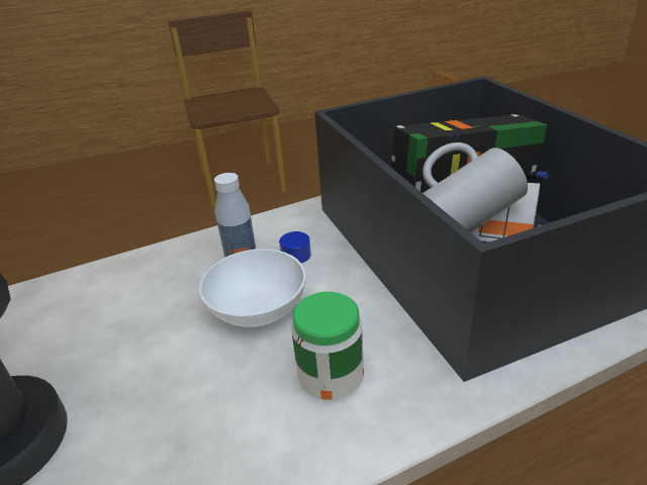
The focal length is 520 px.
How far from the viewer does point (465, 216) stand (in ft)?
1.898

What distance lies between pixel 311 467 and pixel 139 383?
22.3cm

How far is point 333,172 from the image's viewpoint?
75.6cm

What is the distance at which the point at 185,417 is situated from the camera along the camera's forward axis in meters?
0.532

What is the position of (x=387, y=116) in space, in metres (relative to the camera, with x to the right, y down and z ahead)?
(0.100, -0.196, 0.801)

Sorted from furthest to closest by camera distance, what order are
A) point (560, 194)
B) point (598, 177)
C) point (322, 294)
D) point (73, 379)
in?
point (560, 194) > point (598, 177) > point (73, 379) > point (322, 294)

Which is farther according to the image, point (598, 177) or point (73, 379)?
point (598, 177)

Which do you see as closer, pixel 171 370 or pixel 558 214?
pixel 171 370

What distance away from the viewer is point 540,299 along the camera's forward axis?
52.3 cm

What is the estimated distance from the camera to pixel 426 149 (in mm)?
644

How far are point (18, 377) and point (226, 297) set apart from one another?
0.244 m

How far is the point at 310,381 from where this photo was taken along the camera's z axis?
524 mm

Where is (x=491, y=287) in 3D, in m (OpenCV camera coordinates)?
(0.157, 0.042, 0.482)

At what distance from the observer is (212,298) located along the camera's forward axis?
2.138 ft

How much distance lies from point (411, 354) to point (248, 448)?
0.206m

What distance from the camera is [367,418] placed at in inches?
20.37

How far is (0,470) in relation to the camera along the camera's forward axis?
1.506ft

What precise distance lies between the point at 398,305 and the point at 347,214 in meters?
0.165

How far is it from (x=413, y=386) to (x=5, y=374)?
0.399 meters

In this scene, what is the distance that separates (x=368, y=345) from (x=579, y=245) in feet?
0.818

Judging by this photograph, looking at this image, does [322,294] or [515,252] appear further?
[322,294]

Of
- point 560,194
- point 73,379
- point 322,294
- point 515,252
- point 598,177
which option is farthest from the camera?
point 560,194

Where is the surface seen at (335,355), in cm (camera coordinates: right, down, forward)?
(1.1, 10.8, 49.5)
